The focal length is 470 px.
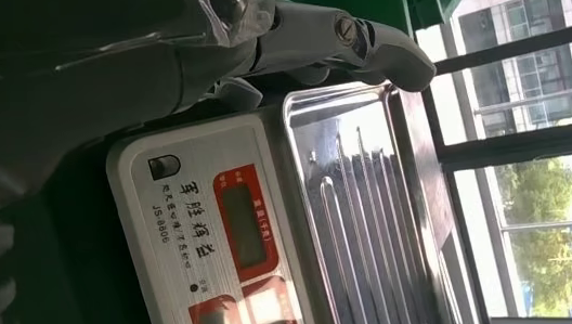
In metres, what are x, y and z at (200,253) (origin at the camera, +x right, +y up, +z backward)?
(-0.050, -0.053, -0.279)

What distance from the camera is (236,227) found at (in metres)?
0.29

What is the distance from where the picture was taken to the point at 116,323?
0.920 ft

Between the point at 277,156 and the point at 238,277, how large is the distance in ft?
0.26

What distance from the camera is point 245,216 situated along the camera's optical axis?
0.954 feet

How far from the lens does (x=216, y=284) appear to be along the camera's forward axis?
281mm

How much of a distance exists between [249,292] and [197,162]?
85 millimetres

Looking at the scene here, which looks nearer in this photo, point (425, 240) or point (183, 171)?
point (183, 171)

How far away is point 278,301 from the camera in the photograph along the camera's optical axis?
0.30 meters

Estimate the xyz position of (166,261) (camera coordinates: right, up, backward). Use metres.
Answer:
(-0.068, -0.057, -0.271)

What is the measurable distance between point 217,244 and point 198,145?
6.0cm

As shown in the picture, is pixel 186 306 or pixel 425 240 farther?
pixel 425 240

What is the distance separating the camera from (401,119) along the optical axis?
483 mm

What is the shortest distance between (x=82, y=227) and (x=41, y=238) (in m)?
0.02

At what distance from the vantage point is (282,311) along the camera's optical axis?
0.30m

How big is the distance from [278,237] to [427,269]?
25.0 cm

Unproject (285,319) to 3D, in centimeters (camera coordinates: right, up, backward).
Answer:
(0.0, -9.9, -29.8)

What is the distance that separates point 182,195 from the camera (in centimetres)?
27.7

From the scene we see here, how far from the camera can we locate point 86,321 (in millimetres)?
271

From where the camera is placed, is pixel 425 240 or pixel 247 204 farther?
pixel 425 240

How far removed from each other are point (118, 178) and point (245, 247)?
0.277 ft
